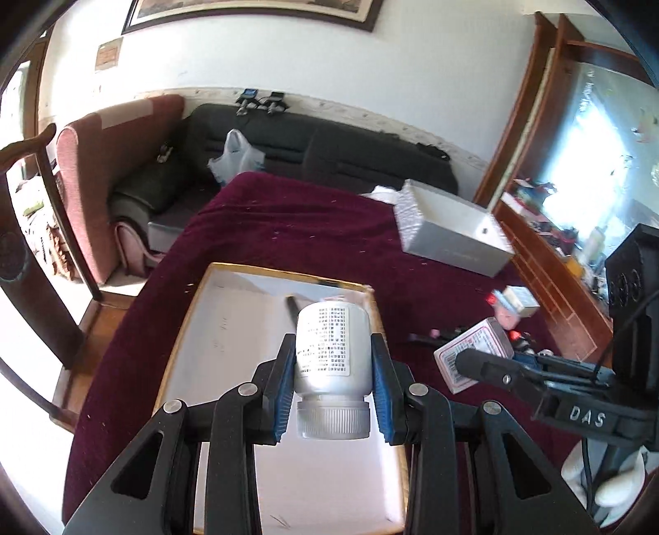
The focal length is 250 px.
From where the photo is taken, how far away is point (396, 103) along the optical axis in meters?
1.317

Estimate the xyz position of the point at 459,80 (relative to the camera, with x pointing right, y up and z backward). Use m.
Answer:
(0.879, 1.359, -1.154)

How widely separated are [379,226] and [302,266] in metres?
0.252

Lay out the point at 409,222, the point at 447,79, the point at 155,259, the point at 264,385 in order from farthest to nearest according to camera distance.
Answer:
the point at 447,79, the point at 155,259, the point at 409,222, the point at 264,385

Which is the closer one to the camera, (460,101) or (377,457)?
(377,457)

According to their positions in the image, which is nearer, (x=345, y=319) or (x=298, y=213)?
(x=345, y=319)

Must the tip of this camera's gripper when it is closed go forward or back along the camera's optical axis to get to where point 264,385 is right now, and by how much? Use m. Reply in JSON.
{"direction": "back", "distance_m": 0.050}

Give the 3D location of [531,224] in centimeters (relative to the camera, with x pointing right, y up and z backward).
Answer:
(108.7, 29.5, -102.8)

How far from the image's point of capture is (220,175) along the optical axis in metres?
1.096

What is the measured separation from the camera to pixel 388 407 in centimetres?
7.2

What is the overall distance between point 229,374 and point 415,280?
370mm

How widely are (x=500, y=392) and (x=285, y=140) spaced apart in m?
1.434

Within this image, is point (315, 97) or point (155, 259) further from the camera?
point (315, 97)

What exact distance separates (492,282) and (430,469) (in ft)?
2.128

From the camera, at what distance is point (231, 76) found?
1.121m

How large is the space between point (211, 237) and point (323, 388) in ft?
1.262

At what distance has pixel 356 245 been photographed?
1.650 feet

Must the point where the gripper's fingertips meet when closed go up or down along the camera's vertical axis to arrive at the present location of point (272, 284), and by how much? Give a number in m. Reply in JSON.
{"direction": "up", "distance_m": 0.027}

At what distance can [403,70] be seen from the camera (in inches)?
45.46

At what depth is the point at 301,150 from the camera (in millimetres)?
1286

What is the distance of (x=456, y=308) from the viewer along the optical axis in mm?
443

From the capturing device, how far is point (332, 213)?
1.879 feet

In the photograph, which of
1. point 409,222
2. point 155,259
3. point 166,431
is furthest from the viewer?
point 155,259

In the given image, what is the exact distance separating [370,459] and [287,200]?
1.748 ft

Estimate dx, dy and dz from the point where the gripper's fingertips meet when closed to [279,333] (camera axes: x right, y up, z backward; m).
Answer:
(-0.062, -0.032, -0.171)

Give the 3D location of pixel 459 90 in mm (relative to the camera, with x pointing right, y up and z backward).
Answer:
(882, 1294, -1209)

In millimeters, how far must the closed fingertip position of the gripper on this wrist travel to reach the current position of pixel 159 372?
214
